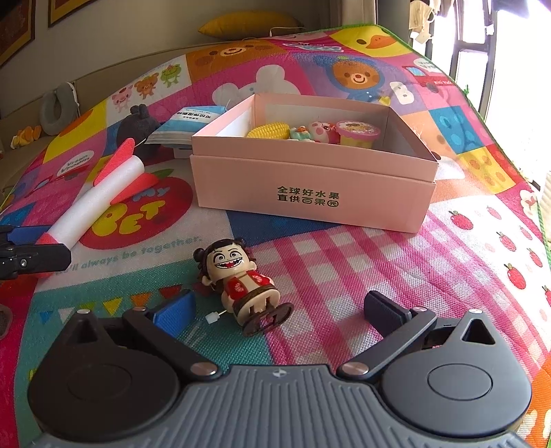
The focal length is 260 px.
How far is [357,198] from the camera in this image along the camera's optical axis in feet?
0.628

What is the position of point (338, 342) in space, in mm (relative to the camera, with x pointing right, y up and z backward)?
(33, -61, -131)

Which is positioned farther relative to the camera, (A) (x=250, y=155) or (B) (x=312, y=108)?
(B) (x=312, y=108)

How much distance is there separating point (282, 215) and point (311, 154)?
0.060 meters

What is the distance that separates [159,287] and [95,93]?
1.389 metres

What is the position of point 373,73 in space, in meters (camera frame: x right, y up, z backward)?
(0.170, 0.289, -0.379)

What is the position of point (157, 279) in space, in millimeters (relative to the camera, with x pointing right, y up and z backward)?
(-86, -33, -165)

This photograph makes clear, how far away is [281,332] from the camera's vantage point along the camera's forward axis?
13.8cm

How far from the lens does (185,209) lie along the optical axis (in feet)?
0.751

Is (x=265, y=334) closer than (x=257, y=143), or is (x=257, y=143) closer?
(x=265, y=334)

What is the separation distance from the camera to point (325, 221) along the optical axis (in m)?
0.210

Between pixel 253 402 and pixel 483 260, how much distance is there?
0.748 ft

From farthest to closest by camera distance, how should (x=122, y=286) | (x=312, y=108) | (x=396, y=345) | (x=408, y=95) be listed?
(x=408, y=95) > (x=312, y=108) > (x=122, y=286) > (x=396, y=345)

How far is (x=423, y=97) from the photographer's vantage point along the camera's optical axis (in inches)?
14.74

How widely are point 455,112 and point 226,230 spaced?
478mm

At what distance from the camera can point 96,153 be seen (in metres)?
0.371

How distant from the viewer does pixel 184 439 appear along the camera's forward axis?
3.3 centimetres

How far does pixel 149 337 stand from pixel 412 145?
25.4 centimetres

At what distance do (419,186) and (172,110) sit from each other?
418 mm

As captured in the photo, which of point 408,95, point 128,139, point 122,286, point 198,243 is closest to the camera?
point 122,286

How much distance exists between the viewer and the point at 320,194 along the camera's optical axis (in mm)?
195

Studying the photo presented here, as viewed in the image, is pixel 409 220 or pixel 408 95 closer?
pixel 409 220

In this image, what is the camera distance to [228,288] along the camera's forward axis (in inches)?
5.26
